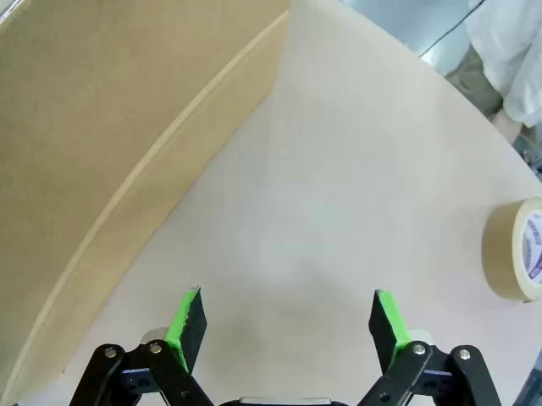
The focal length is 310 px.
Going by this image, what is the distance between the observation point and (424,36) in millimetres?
1458

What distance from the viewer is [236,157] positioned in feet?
0.873

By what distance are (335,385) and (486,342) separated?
0.187 meters

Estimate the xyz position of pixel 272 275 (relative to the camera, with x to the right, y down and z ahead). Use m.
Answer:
(0.000, 0.055, 0.253)

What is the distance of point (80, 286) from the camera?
0.157m

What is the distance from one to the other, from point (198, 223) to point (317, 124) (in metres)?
0.141

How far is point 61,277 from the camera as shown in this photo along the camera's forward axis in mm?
128

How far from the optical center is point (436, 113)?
29.9cm

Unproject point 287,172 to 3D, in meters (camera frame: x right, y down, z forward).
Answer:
(0.014, -0.032, 0.269)

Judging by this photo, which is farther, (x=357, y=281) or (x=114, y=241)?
(x=357, y=281)

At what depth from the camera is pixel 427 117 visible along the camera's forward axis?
0.296 metres

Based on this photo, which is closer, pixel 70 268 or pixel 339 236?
pixel 70 268

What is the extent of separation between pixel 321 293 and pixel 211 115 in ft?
0.558

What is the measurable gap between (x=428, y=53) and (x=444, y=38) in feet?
0.824

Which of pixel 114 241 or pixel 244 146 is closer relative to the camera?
pixel 114 241

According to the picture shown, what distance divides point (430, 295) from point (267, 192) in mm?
188

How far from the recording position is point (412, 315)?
0.854 ft

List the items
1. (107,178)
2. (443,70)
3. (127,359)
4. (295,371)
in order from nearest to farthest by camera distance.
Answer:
(127,359) → (107,178) → (295,371) → (443,70)

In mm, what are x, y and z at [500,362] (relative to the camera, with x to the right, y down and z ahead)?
(278, 185, 262)

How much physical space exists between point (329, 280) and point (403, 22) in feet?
5.989

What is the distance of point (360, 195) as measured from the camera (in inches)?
10.74

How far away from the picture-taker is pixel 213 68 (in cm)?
14.0

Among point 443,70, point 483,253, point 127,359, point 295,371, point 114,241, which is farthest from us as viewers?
point 443,70
